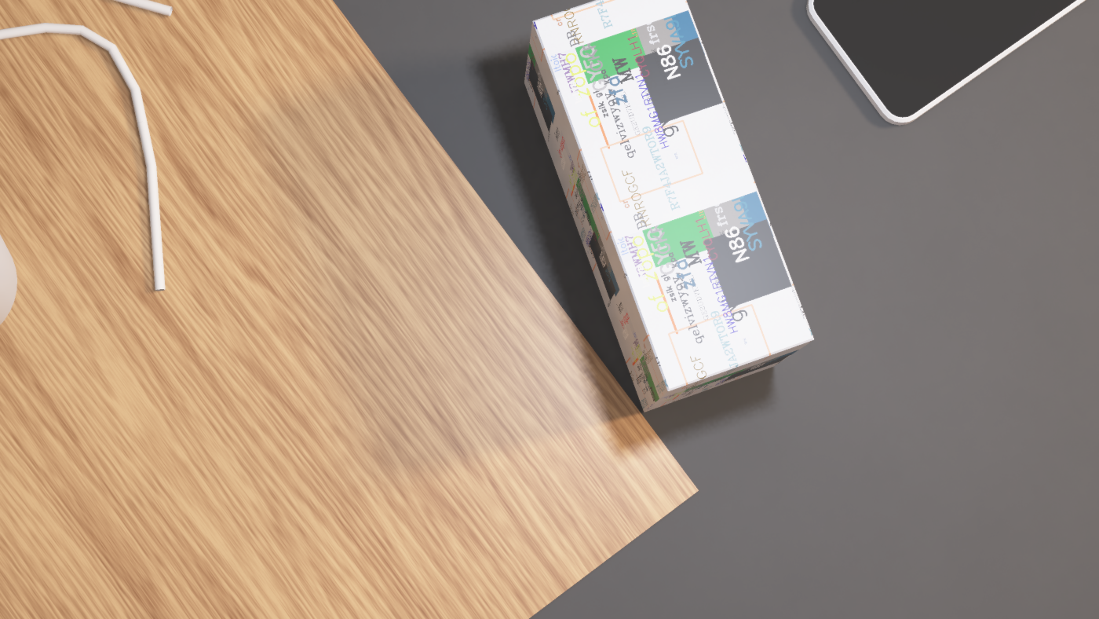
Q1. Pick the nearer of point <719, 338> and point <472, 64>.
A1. point <719, 338>

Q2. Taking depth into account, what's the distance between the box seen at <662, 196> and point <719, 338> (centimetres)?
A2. 6.3

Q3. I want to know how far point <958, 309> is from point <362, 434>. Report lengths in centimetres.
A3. 28.2

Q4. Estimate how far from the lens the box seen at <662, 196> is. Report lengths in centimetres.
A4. 75.0

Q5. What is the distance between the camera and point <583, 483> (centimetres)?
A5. 82.7

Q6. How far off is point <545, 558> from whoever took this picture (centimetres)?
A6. 82.1

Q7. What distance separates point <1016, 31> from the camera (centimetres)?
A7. 86.1

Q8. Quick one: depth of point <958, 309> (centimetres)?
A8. 84.9

